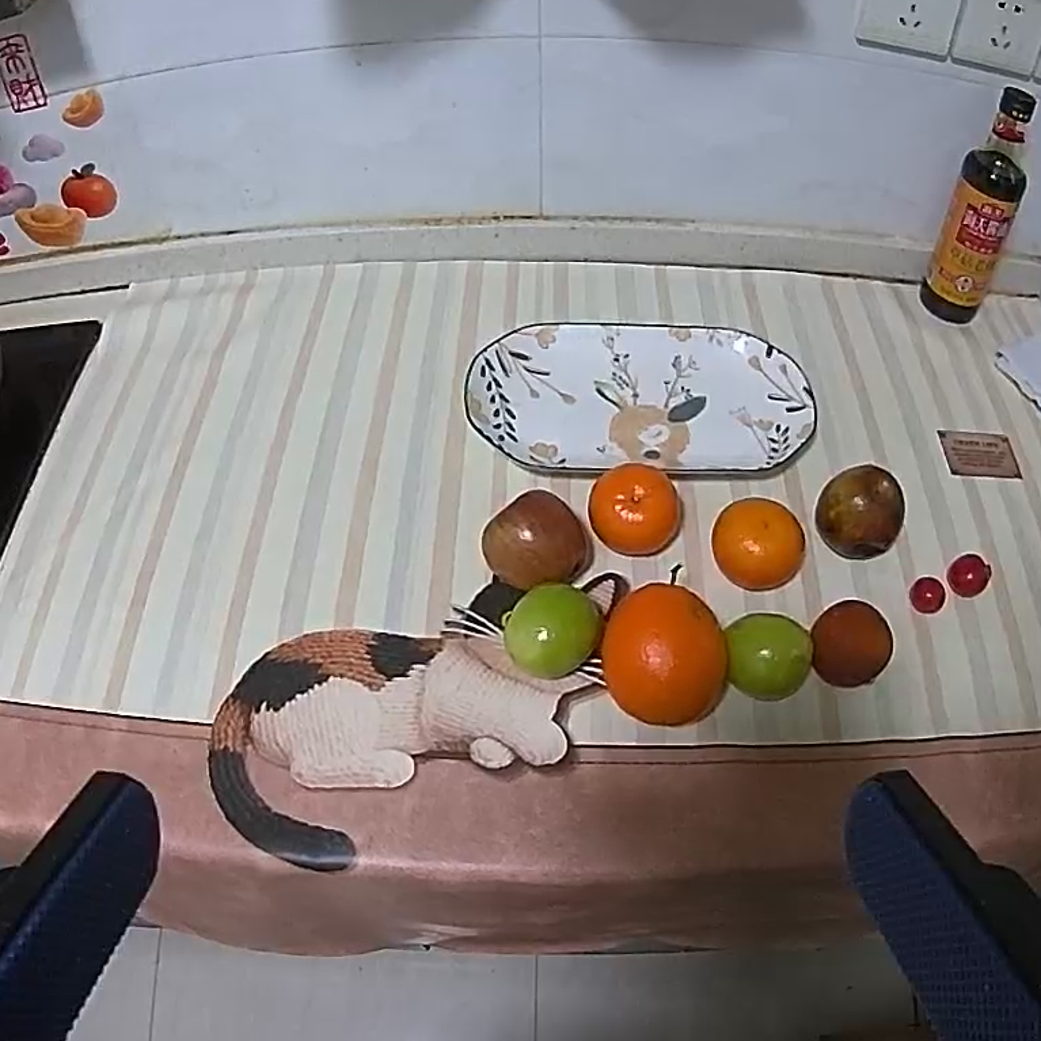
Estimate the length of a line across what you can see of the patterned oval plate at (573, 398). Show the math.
Real span: about 27.8 cm
Opposite edges: (464, 394), (814, 402)
Apparent span = sqrt((814 - 464)^2 + (402 - 394)^2) = 350 px
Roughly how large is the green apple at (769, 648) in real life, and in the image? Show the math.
Real span: about 5.4 cm
Opposite edges: (769, 612), (769, 699)
Apparent span = 699 - 612 = 87 px
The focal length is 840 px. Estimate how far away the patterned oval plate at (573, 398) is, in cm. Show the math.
Distance = focal length * real span / apparent span = 840 * 27.8 / 350 = 66.7 cm
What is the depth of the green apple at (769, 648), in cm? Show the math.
Distance = focal length * real span / apparent span = 840 * 5.4 / 87 = 52.1 cm
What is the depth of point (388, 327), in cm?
72.0
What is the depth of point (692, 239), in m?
0.738
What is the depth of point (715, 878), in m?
0.454
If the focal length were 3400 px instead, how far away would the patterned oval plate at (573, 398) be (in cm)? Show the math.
Distance = focal length * real span / apparent span = 3400 * 27.8 / 350 = 270.1 cm
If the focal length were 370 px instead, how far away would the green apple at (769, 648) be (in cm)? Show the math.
Distance = focal length * real span / apparent span = 370 * 5.4 / 87 = 23.0 cm
